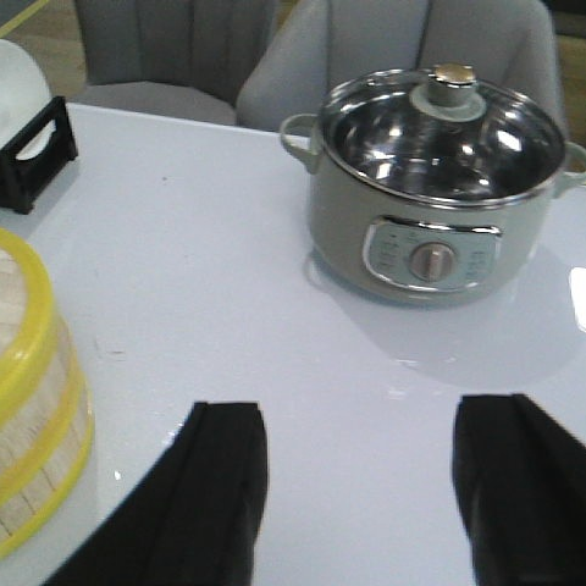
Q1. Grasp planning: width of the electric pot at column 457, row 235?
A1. 254 mm

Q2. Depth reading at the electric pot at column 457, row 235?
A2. 514 mm

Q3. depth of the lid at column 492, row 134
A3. 556 mm

